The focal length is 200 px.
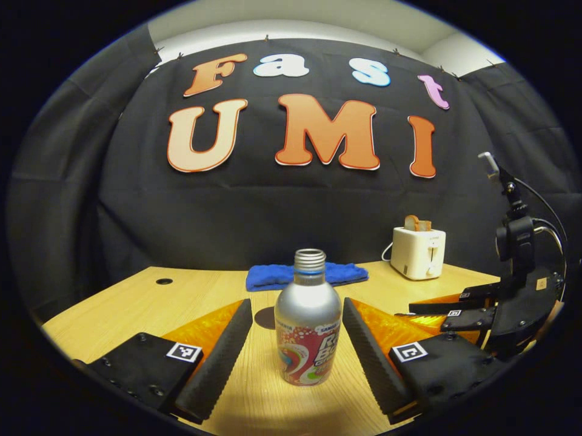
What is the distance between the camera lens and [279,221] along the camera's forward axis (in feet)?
2.035

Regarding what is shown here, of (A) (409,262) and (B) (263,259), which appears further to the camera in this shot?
(B) (263,259)

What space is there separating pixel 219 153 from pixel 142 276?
0.528 m

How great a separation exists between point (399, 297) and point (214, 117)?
0.841m

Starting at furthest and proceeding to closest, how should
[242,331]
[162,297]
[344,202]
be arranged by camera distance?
[344,202] > [162,297] > [242,331]

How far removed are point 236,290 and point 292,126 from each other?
0.589 metres

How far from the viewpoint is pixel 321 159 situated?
0.600 meters

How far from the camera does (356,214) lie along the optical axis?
64.5cm

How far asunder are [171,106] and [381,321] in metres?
0.936

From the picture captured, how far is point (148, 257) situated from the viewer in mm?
583

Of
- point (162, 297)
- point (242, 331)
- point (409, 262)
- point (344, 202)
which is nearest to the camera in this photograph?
point (242, 331)

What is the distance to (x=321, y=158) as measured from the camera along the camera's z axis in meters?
0.599

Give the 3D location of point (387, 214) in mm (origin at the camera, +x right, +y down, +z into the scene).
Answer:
(356, -18, 652)

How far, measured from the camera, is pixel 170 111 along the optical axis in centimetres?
55.7

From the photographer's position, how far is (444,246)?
0.443 metres

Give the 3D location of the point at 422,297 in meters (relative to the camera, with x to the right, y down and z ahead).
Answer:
(0.319, 0.216, 0.352)

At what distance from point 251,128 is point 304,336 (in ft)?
2.121

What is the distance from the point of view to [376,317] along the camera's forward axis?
0.106 meters

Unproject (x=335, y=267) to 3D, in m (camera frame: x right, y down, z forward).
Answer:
(0.139, 0.175, 0.576)

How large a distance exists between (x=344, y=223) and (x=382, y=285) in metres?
0.273

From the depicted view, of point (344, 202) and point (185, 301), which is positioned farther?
point (344, 202)

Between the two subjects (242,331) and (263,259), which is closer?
(242,331)

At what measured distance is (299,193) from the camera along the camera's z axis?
612mm
